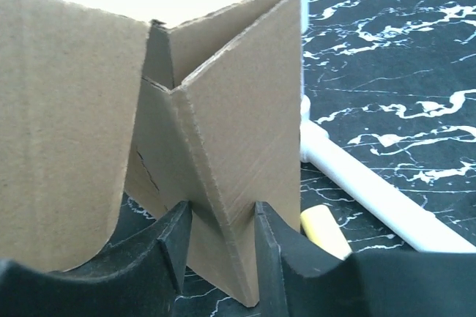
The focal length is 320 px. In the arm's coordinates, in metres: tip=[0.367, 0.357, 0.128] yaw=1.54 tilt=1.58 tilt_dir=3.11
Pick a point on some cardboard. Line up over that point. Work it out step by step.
Cardboard: pixel (214, 156)
Spot straight below the gripper: (221, 207)
Gap right in the image ≈ 0.005 m (as if seen from straight overhead; perspective puts the point's pixel left of the landing spot)
Gap up in the image ≈ -0.007 m (as if seen from straight overhead; perspective puts the point's pixel above the landing spot)
Image right, in the arm's axes = (cos(yaw), sin(yaw)) = (cos(1.54), sin(1.54)) = (0.031, 1.000)
Image up, in the arm's axes = (-sin(yaw), cos(yaw)) = (-1.000, 0.031)
Move = gap right * image right + gap up * image up = 0.005 * (0.031, 1.000) + (-0.007) * (-1.000, 0.031) = (0.007, 0.005) m
Target = tip + move = (0.367, 0.357) + (0.007, 0.005) = (0.374, 0.362) m
Length of the move = sqrt(0.007^2 + 0.005^2) = 0.009 m
Lined up before the move (within 0.02 m)? 0.009 < 0.02, so yes
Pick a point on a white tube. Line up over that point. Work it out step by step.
White tube: pixel (412, 222)
Spot straight below the gripper: (221, 207)
Gap right in the image ≈ 0.119 m
Gap up in the image ≈ 0.028 m (as if seen from straight overhead; perspective puts the point's pixel below the landing spot)
Image right, in the arm's axes = (cos(yaw), sin(yaw)) = (cos(1.54), sin(1.54)) = (0.031, 1.000)
Image up, in the arm's axes = (-sin(yaw), cos(yaw)) = (-1.000, 0.031)
Move = gap right * image right + gap up * image up = 0.119 * (0.031, 1.000) + 0.028 * (-1.000, 0.031) = (-0.024, 0.120) m
Target = tip + move = (0.367, 0.357) + (-0.024, 0.120) = (0.343, 0.477) m
Length of the move = sqrt((-0.024)^2 + 0.120^2) = 0.122 m
Lined up before the move (within 0.02 m)? 0.122 >= 0.02, so no
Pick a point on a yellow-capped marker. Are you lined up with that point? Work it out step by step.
Yellow-capped marker: pixel (320, 225)
Spot straight below the gripper: (221, 207)
Gap right in the image ≈ 0.057 m
Gap up in the image ≈ 0.034 m (as if seen from straight overhead; perspective puts the point's pixel below the landing spot)
Image right, in the arm's axes = (cos(yaw), sin(yaw)) = (cos(1.54), sin(1.54)) = (0.031, 1.000)
Image up, in the arm's axes = (-sin(yaw), cos(yaw)) = (-1.000, 0.031)
Move = gap right * image right + gap up * image up = 0.057 * (0.031, 1.000) + 0.034 * (-1.000, 0.031) = (-0.032, 0.058) m
Target = tip + move = (0.367, 0.357) + (-0.032, 0.058) = (0.335, 0.415) m
Length of the move = sqrt((-0.032)^2 + 0.058^2) = 0.066 m
Lined up (within 0.02 m)? 0.066 >= 0.02, so no
